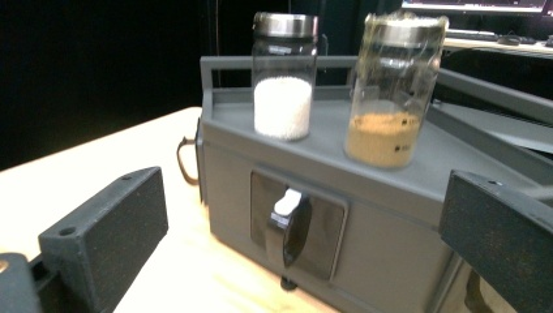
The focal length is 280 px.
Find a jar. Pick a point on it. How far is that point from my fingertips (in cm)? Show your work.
Where the fingertips would meet: at (298, 173), depth ≈ 11.2 cm
Jar: at (284, 31), depth ≈ 20.8 cm
Forward = object depth - fingertip depth = 20.8 - 11.2 = 9.6 cm
Right of the fingertips ≈ -0.2 cm
Down from the fingertips ≈ -9.8 cm
Distance = sqrt(forward^2 + right^2 + down^2) = sqrt(9.6^2 + (-0.2)^2 + (-9.8)^2) = 13.7 cm
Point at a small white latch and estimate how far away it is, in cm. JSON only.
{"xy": [284, 205], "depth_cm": 16.7}
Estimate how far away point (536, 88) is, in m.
0.732
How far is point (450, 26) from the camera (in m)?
1.685
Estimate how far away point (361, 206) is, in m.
0.156
